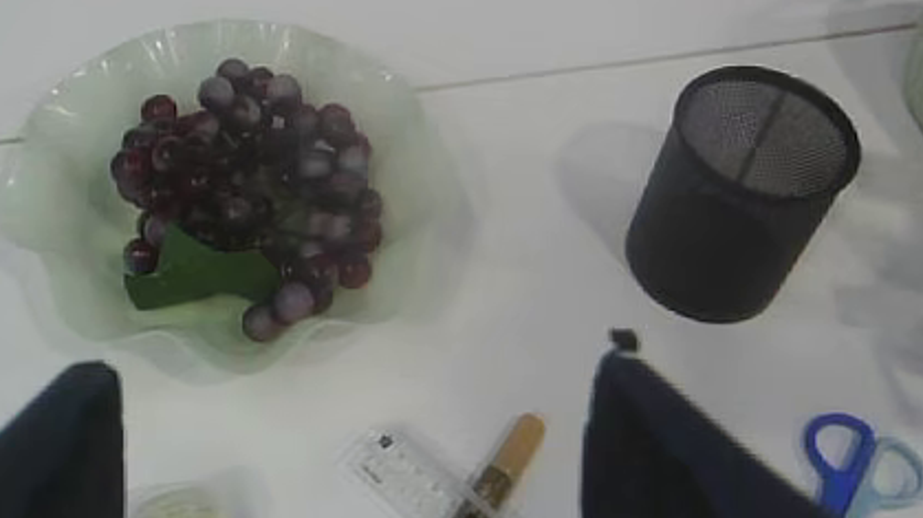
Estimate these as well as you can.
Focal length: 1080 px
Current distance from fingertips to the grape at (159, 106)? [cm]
roughly 44.8 cm
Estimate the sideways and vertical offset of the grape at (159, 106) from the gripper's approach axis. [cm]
left 9.5 cm, then down 10.8 cm
